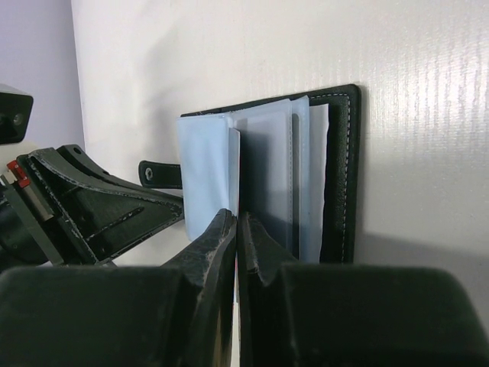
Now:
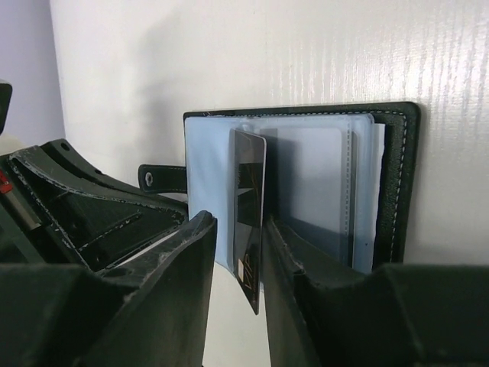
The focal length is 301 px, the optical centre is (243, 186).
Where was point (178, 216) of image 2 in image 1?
[176, 209]
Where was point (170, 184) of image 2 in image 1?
[169, 180]
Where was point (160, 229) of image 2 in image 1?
[157, 221]
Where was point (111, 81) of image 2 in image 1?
[122, 97]
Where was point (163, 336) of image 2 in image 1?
on the gripper
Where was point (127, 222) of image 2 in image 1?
[130, 214]
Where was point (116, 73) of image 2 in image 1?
[126, 89]
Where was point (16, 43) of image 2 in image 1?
[44, 72]
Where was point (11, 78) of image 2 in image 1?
[39, 103]
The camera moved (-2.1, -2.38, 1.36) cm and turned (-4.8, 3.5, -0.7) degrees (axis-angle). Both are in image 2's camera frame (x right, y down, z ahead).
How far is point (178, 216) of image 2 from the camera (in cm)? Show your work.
In image 1: (176, 209)
Lens distortion: small
Without the rotation = (176, 209) rotated by (4.8, -3.5, 0.7) degrees = (156, 183)
Parallax in y = 183 − 216 = -33 px
Pixels from centre = 183 − 186 = -3 px
Depth = (focal length × move down − pixels from centre × move ahead) / parallax = (301 × (-2.38) − (-3) × 1.36) / (-33) = (-716.38 − (-4.08)) / (-33) = -712.3 / (-33) = 21.6 cm
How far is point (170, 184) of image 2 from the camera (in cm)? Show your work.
In image 1: (169, 180)
Lens distortion: small
Without the rotation = (169, 180) rotated by (4.8, -3.5, 0.7) degrees = (149, 153)
Parallax in y = 153 − 184 = -31 px
Pixels from centre = 153 − 186 = -33 px
Depth = (focal length × move down − pixels from centre × move ahead) / parallax = (301 × (-2.38) − (-33) × 1.36) / (-31) = (-716.38 − (-44.88)) / (-31) = -671.5 / (-31) = 21.7 cm
